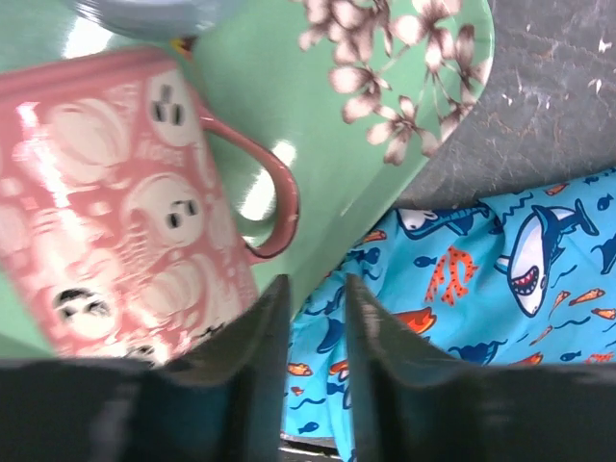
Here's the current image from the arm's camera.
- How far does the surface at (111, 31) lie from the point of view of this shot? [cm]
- about 18.4 cm
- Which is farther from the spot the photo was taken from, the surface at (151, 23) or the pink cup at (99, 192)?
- the surface at (151, 23)
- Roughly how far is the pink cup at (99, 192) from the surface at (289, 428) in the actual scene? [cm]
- about 22.5 cm
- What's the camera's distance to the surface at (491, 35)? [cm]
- about 21.8 cm
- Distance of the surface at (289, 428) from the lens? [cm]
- about 28.8 cm
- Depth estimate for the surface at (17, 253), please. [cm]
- about 13.1 cm
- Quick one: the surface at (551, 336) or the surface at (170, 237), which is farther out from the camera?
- the surface at (551, 336)
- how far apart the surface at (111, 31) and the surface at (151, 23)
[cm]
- about 1.8 cm
